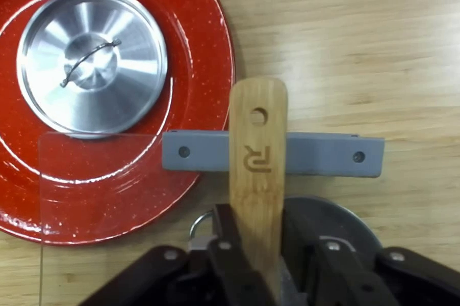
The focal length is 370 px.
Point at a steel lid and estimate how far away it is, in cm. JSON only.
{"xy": [91, 51], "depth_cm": 29.4}
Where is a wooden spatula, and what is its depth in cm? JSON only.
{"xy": [259, 93], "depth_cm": 15.3}
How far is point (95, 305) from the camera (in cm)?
9.6
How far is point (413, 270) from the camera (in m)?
0.111
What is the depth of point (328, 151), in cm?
21.9
